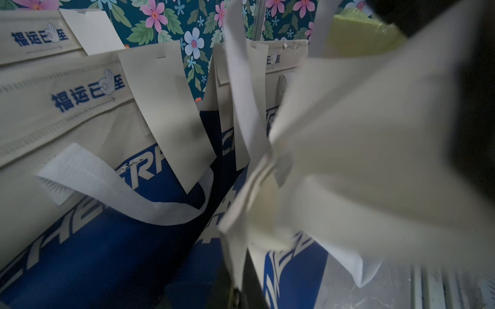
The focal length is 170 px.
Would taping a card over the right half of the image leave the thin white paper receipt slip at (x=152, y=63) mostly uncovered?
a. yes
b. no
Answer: a.
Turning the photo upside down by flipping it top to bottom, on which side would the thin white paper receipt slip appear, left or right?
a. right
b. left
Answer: b.
